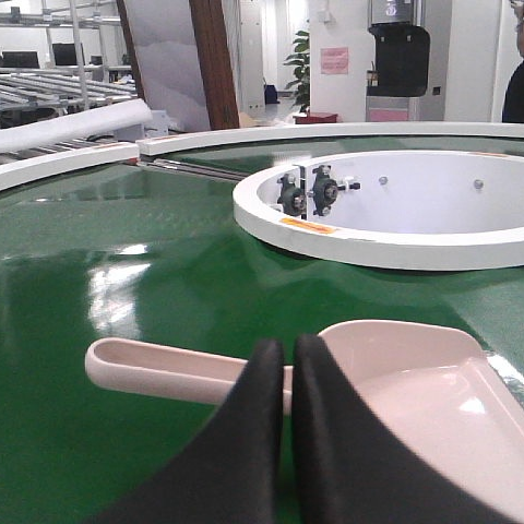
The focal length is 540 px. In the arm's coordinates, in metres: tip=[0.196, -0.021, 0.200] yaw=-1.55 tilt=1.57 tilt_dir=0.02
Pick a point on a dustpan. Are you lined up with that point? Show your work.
Dustpan: at (421, 382)
Spot straight below the gripper: (285, 372)
Error right in the image ≈ 0.102 m
Error up in the image ≈ 0.245 m
Image right, in the arm's axes = (cos(yaw), sin(yaw)) = (cos(-1.55), sin(-1.55)) = (0.021, -1.000)
Image up, in the arm's axes = (-sin(yaw), cos(yaw)) = (1.000, 0.021)
Move = error right × image right + error up × image up = 0.102 × (0.021, -1.000) + 0.245 × (1.000, 0.021) = (0.247, -0.097) m
New position = tip + move = (0.196, -0.021) + (0.247, -0.097) = (0.443, -0.118) m
Length of the move = √(0.247² + (-0.097)²) = 0.265 m
Lined up (within 0.02 m)? 0.265 ≥ 0.02, so no
